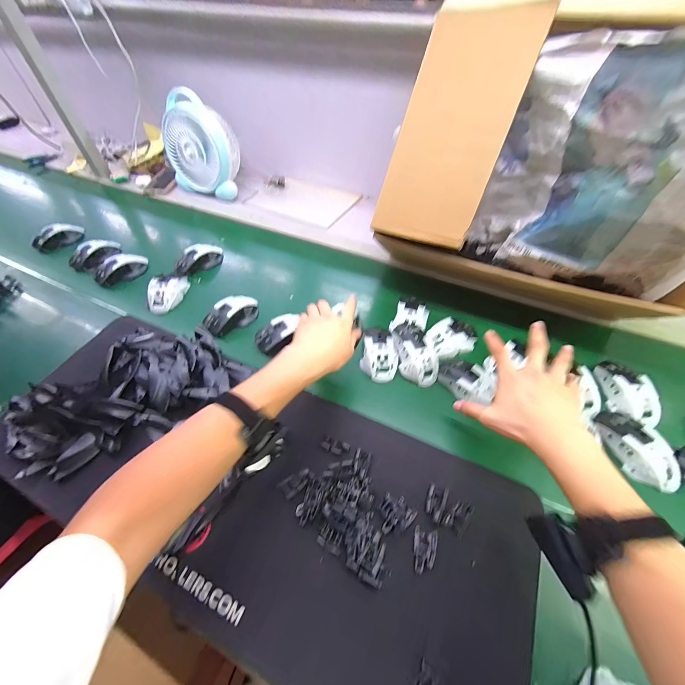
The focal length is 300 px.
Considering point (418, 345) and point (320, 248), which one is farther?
point (320, 248)

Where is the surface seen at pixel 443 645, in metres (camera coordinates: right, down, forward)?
(0.111, 0.335, 0.334)

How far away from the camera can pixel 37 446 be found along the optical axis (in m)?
0.458

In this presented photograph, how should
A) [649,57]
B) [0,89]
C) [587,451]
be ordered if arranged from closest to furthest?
[587,451] < [649,57] < [0,89]

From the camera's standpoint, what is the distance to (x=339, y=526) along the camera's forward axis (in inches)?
14.71

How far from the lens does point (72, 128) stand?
97.3 cm

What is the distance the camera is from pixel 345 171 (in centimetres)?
108.0

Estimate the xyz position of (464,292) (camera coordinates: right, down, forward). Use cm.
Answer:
(30.1, -12.2, 74.5)

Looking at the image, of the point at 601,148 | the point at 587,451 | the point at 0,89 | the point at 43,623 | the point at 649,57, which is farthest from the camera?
the point at 0,89

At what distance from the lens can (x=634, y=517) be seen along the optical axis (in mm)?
248

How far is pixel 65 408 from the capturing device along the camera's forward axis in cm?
46.0

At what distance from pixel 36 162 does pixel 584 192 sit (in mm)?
1791

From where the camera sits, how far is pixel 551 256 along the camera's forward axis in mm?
532

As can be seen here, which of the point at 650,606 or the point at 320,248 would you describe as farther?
the point at 320,248

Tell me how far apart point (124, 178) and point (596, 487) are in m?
1.491

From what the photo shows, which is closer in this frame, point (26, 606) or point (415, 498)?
point (26, 606)

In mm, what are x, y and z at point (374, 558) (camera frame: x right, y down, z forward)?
(38, 256, 358)

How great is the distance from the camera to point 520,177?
53.6cm

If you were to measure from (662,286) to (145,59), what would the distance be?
1.443 meters

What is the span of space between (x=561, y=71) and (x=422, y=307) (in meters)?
0.381

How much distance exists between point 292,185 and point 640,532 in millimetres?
1096

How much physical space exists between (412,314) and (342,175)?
2.469 feet

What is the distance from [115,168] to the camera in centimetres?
108.5
